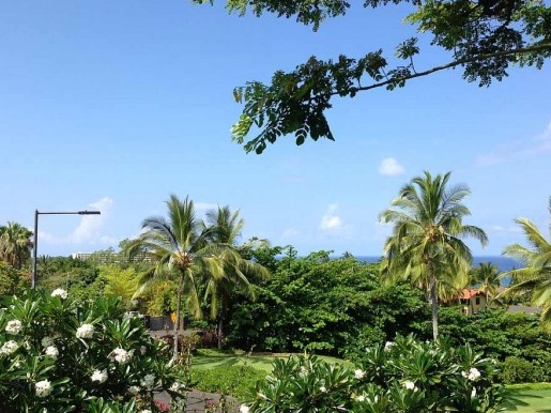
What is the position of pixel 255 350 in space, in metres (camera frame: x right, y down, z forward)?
(-1.12, 7.94, 31.66)

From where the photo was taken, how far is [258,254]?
3250 centimetres

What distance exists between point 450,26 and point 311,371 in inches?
136

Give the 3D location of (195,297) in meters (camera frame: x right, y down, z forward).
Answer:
(-3.88, 4.43, 27.88)

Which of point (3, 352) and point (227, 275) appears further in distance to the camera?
point (227, 275)

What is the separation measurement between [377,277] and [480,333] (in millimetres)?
6573

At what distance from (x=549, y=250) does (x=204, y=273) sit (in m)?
16.3

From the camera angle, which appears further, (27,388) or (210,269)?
(210,269)

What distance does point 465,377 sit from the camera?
17.5 ft

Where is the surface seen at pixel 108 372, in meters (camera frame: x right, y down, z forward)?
(-1.38, 1.38, 4.78)

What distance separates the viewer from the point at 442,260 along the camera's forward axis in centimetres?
2739

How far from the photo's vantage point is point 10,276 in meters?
24.4

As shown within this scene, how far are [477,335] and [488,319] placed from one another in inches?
51.9

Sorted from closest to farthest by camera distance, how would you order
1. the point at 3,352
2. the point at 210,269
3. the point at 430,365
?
the point at 3,352
the point at 430,365
the point at 210,269

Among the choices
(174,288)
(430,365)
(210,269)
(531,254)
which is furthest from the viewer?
(174,288)

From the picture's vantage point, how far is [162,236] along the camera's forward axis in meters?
27.1

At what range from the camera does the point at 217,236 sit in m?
29.4

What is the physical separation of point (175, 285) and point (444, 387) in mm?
30200

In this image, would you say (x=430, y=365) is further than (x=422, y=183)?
No

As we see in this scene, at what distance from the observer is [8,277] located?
23969 millimetres

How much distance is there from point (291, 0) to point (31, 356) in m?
3.61

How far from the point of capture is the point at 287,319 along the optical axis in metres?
31.3

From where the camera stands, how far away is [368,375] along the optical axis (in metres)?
5.68
